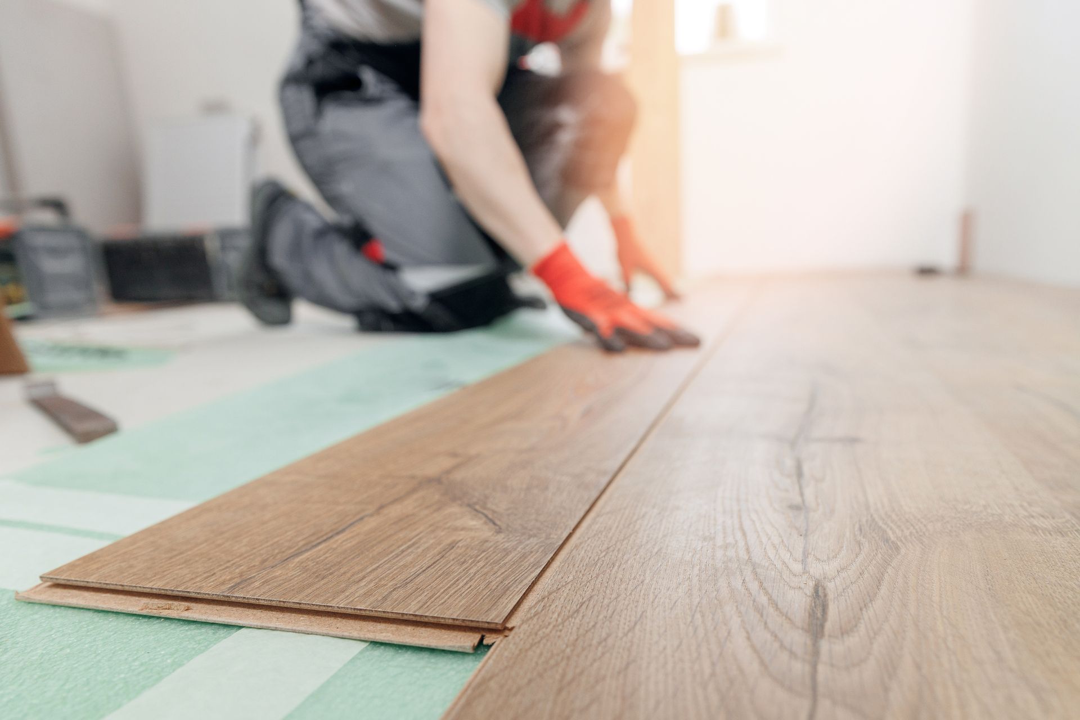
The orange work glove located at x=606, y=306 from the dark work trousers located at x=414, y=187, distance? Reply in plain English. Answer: Approximately 17.0 inches.
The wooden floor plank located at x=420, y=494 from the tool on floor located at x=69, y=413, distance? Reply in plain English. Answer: Approximately 18.5 inches.
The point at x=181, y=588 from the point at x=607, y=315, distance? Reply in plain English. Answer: Approximately 25.9 inches.
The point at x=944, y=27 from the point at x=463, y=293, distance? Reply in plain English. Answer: Approximately 52.3 inches.
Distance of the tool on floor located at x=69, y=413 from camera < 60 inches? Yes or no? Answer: Yes
